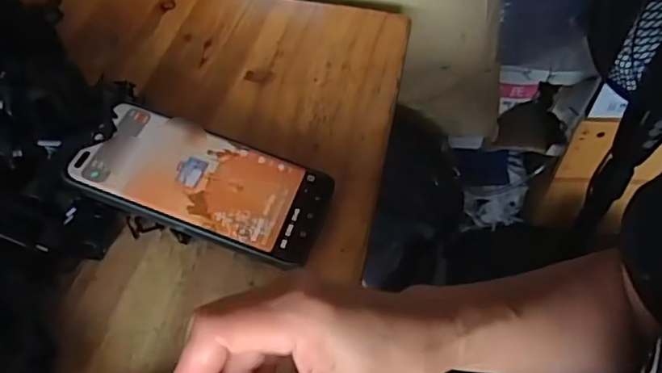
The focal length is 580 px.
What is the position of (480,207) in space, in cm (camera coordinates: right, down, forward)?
(32.0, 4.6, 124.6)

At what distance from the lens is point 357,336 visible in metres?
0.24

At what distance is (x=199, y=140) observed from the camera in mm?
400

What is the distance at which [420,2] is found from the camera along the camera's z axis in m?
0.60

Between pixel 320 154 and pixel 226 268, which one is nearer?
pixel 226 268

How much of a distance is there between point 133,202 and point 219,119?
0.11m

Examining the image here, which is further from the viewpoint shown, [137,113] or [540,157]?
[540,157]

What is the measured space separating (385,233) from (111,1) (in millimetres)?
364

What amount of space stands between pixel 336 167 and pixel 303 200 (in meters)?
0.05

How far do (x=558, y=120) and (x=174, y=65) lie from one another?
76.6 centimetres

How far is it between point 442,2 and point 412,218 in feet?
0.76

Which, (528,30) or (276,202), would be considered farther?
(528,30)

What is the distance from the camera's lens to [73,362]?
33.3cm

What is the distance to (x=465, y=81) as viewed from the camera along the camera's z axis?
71.2cm

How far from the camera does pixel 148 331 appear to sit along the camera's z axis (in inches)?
13.60

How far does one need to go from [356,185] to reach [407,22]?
21.1cm

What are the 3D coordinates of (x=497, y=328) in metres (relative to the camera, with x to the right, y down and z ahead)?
(0.083, 0.071, 0.290)

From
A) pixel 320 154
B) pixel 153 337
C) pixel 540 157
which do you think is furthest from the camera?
pixel 540 157

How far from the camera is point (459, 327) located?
0.906 ft

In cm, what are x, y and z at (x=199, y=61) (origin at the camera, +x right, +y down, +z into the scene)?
(-11.4, -10.8, 50.5)

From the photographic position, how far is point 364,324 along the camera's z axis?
9.75 inches

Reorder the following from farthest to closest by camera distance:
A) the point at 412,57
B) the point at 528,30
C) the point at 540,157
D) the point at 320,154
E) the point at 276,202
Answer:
the point at 540,157, the point at 528,30, the point at 412,57, the point at 320,154, the point at 276,202

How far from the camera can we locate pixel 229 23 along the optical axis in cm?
53.7
